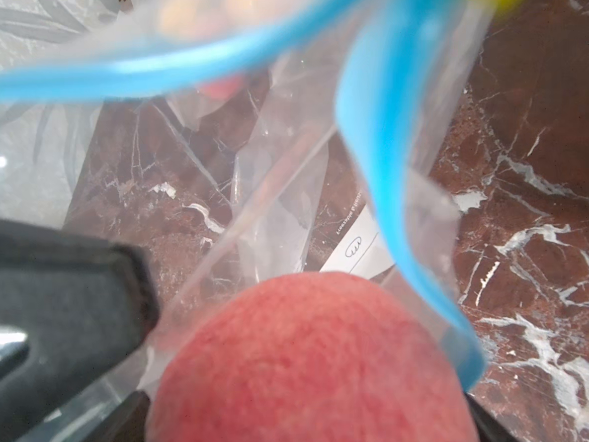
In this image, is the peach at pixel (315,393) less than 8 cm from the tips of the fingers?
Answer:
Yes
